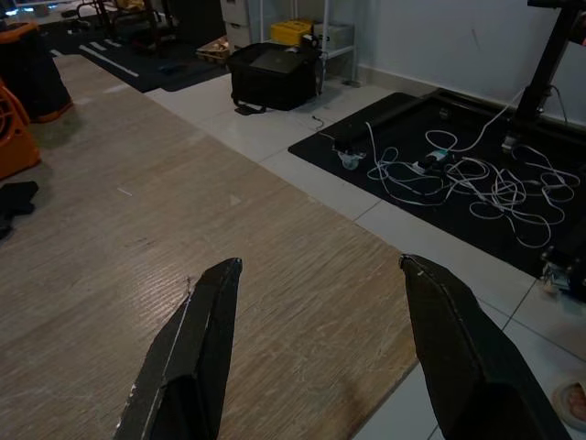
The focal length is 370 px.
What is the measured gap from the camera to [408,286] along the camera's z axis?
10.8 centimetres

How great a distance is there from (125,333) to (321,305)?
0.349 ft

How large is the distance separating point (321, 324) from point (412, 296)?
0.331 ft

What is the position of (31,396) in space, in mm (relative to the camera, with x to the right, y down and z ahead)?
(-124, 86, 175)

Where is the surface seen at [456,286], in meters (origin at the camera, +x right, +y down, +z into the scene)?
(0.038, 0.017, 0.086)

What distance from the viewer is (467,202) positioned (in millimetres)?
1218

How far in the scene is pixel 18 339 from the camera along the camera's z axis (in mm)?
198

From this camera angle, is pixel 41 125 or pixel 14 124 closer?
pixel 14 124

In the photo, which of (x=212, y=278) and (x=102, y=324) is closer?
(x=212, y=278)

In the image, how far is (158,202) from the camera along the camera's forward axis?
0.284 metres

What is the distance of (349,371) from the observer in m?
0.175

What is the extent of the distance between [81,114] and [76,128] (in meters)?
0.033

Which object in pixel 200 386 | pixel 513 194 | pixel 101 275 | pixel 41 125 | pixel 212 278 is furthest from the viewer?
pixel 513 194

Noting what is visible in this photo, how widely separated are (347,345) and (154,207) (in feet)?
0.579

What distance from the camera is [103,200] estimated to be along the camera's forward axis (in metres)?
0.288

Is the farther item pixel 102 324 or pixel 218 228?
pixel 218 228

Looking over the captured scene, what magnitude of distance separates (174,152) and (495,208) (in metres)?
1.141

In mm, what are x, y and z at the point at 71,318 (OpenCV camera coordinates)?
(-124, 58, 207)

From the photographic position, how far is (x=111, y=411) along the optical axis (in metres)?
0.167

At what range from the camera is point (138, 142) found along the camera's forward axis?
35.6cm

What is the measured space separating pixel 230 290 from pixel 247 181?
0.209m

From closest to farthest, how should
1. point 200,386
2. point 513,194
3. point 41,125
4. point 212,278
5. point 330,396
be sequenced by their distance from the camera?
point 200,386 → point 212,278 → point 330,396 → point 41,125 → point 513,194

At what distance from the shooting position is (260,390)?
173 millimetres
